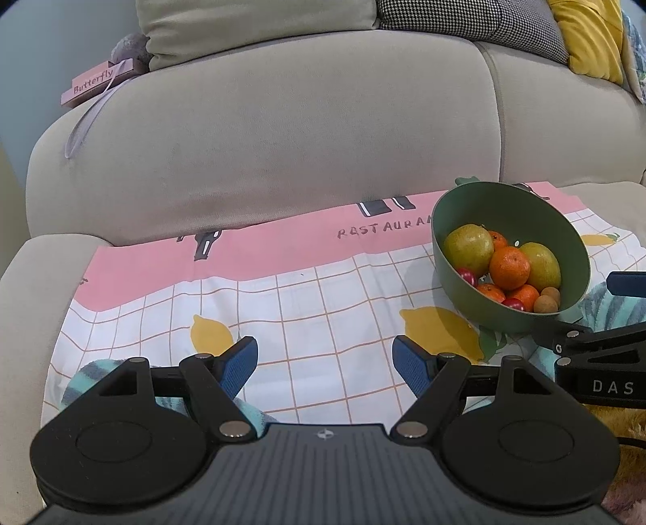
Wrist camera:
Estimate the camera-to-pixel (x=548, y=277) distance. Depth: 27.4 cm.
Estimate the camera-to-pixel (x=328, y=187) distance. Depth: 47.4 cm.
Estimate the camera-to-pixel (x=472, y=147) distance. Depth: 47.0 cm.
